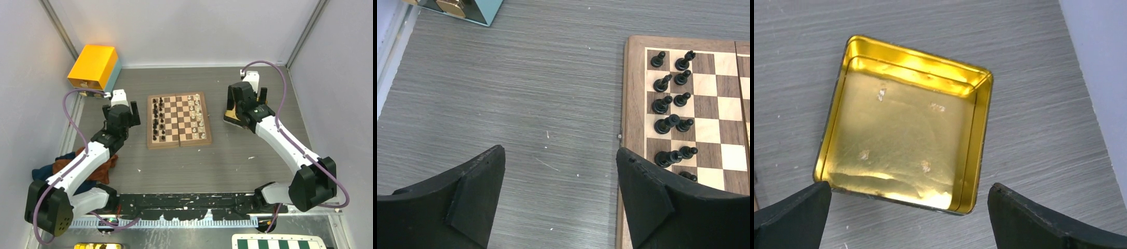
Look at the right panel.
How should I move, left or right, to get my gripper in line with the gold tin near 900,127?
The answer is left.

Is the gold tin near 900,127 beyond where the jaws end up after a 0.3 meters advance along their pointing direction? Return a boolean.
False

